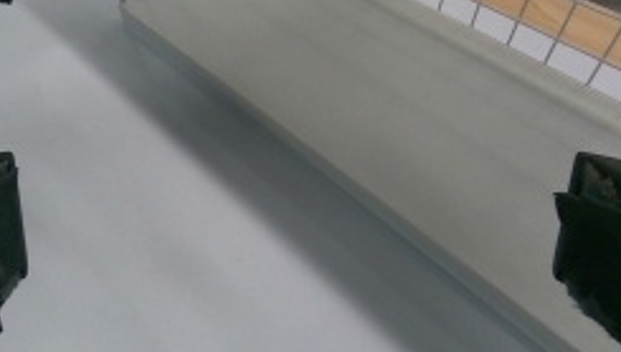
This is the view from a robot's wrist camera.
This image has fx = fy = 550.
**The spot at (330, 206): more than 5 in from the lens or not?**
yes

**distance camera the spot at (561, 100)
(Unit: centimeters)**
Depth: 33.2 cm.

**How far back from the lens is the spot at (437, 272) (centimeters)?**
Maybe 27.2 cm.

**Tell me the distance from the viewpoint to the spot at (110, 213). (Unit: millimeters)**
It's 273 mm away.

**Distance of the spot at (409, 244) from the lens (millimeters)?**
I'd say 280 mm.

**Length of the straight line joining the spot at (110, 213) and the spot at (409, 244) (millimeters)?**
roughly 150 mm

